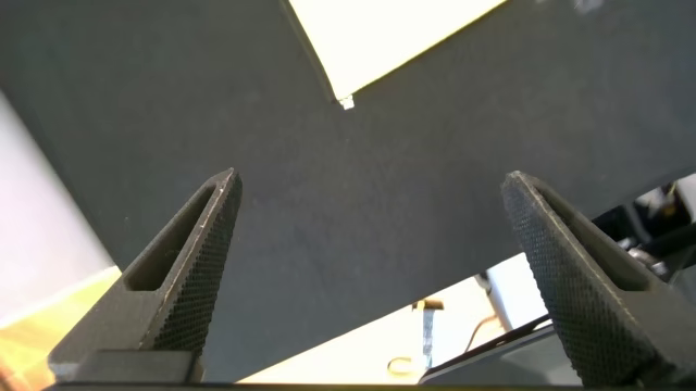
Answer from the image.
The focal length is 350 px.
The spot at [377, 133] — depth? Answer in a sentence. The distance from the camera to the spot at [377, 133] is 358 millimeters.
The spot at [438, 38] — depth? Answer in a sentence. The distance from the camera to the spot at [438, 38] is 328 millimeters.
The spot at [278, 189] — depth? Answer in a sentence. The distance from the camera to the spot at [278, 189] is 388 millimeters.
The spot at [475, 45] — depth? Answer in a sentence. The distance from the camera to the spot at [475, 45] is 327 millimeters.
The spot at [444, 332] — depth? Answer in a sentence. The distance from the camera to the spot at [444, 332] is 391 millimeters.
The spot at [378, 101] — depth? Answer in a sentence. The distance from the camera to the spot at [378, 101] is 352 millimeters.
